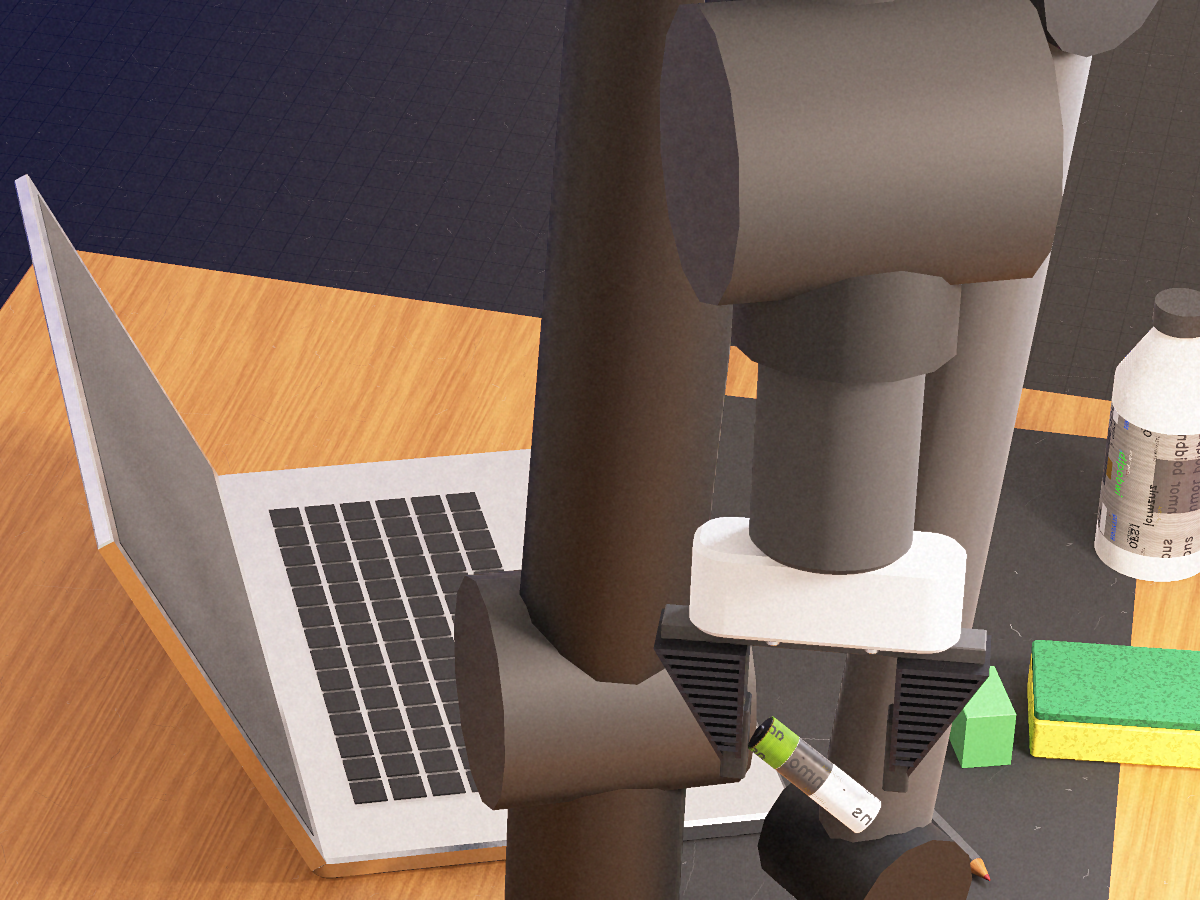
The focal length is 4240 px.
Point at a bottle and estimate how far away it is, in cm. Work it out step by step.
Location: (1155, 450)
Edge pixels: (1147, 333), (1147, 580)
Apparent size = 580 - 333 = 247 px
Physical size ≈ 13.6 cm
Distance from the camera = focal length · physical size / apparent size = 4240 · 13.6 / 247 = 233.5 cm
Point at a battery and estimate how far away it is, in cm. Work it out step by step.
Location: (814, 775)
Edge pixels: (756, 729), (872, 820)
Apparent size = √((872 - 756)² + (820 - 729)²) = 147 px
Physical size ≈ 5.2 cm
Distance from the camera = focal length · physical size / apparent size = 4240 · 5.2 / 147 = 150.0 cm
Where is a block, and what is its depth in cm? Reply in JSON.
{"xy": [985, 727], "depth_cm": 207.7}
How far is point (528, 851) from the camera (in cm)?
182.2
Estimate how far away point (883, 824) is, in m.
1.822
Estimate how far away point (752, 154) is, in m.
1.333
